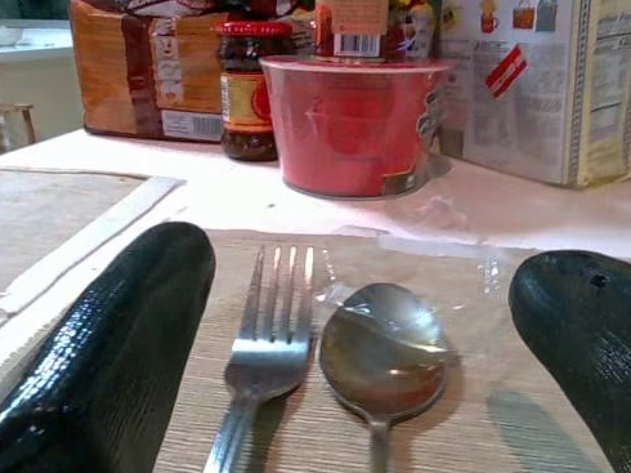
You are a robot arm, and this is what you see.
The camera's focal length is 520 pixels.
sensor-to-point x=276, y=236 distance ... 284 millimetres
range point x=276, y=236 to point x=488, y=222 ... 126 millimetres
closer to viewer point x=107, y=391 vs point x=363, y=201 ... point x=107, y=391
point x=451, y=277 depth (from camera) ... 235 millimetres
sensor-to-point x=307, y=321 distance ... 197 millimetres
